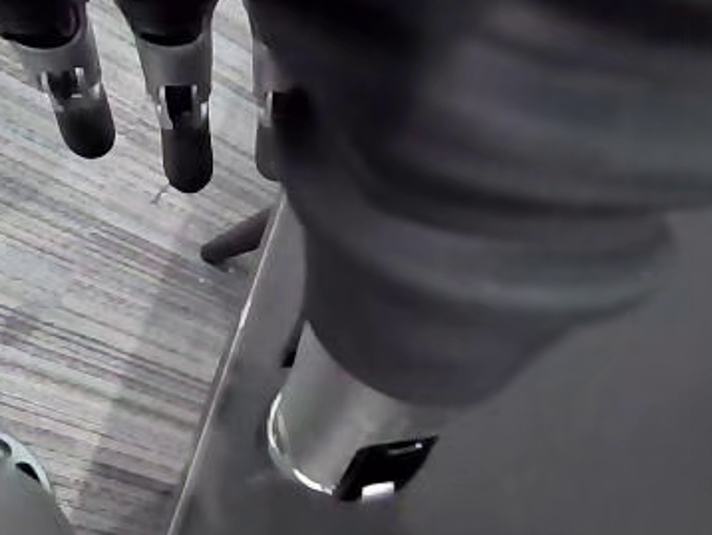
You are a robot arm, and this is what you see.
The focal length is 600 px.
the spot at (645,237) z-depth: 3.2 in
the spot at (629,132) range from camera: 2.6 in
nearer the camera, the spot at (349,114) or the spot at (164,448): The spot at (349,114)
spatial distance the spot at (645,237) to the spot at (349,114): 1.6 in
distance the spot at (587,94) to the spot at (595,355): 6.5 in
